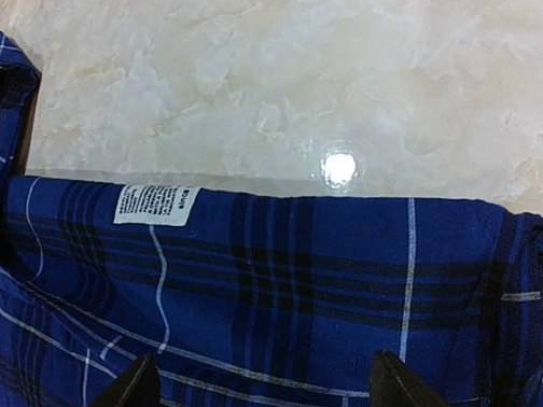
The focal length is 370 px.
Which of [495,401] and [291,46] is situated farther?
[291,46]

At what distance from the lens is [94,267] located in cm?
21.5

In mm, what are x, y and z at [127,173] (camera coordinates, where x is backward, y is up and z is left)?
(-225, 19, 93)

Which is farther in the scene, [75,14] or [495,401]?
[75,14]

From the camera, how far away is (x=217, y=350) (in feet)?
0.57

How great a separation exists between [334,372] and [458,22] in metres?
0.19

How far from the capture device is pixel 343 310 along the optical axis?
6.49 inches

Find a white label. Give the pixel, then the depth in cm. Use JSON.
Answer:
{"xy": [155, 204], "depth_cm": 18.6}

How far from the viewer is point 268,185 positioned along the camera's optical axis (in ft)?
0.63

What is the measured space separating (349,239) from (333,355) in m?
0.06

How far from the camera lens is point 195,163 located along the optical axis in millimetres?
208

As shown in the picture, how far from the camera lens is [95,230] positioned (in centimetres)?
19.8

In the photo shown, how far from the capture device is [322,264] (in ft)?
0.53

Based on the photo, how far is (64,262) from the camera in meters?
0.23

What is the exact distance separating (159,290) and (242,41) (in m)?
0.15

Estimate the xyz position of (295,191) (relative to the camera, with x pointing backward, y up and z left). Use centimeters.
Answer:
(-18.6, 0.6, -1.2)

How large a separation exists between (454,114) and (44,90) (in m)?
0.31

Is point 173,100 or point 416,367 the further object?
point 173,100
